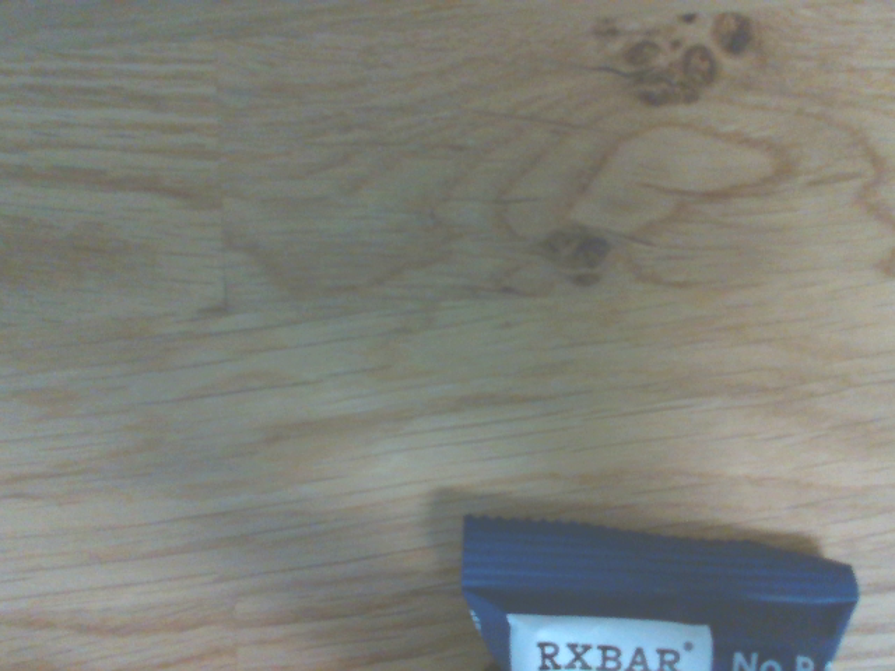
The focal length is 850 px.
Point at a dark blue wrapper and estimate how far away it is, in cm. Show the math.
Location: (657, 601)
Edges: (462, 591), (849, 617)
Span in pixels = √((849 - 462)² + (617 - 591)²) = 388 px
Physical span ≈ 6.2 cm
Depth = focal length · physical span / span in pixels = 850 · 6.2 / 388 = 13.6 cm
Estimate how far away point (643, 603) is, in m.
0.14
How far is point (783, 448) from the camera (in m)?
0.15
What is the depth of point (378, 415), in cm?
15.3
